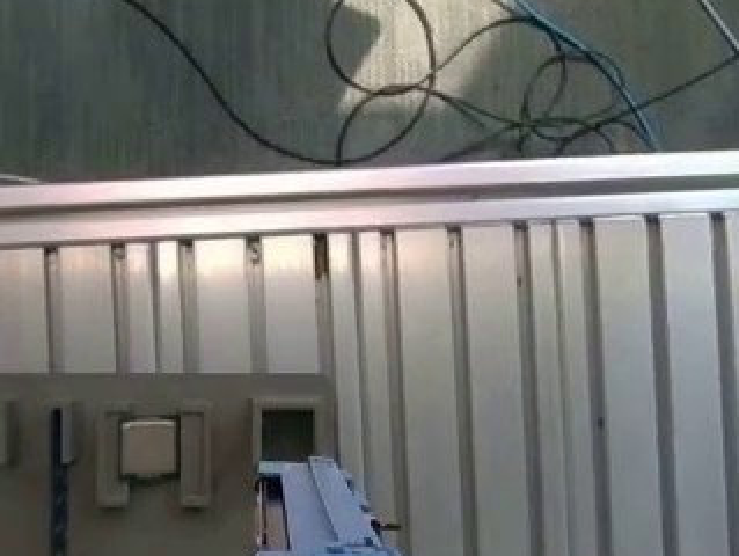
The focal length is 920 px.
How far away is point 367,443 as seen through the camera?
543 mm

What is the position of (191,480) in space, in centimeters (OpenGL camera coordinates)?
(-10.2, -11.6, -51.1)

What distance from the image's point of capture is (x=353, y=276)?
551 millimetres

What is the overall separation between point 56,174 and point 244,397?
952 mm

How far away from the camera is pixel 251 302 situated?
543 mm

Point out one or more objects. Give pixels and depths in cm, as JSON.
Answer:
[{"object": "table", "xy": [696, 536], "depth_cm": 56.1}, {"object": "fixture", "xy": [151, 536], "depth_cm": 51.2}]

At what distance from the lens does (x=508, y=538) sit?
1.798 feet

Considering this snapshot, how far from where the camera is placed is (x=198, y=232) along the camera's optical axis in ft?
1.77

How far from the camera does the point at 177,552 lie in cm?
51.3

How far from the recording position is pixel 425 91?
4.724ft

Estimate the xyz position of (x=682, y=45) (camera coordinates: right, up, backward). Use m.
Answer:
(0.479, 0.357, -1.499)

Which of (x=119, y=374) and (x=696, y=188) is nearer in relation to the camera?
(x=119, y=374)

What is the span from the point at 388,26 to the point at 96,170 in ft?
1.63

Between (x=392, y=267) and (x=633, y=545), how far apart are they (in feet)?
0.72

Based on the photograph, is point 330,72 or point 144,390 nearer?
point 144,390

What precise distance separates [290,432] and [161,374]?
0.271 ft

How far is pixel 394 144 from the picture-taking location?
1427mm

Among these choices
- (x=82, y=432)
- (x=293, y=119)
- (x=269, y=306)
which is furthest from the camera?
(x=293, y=119)
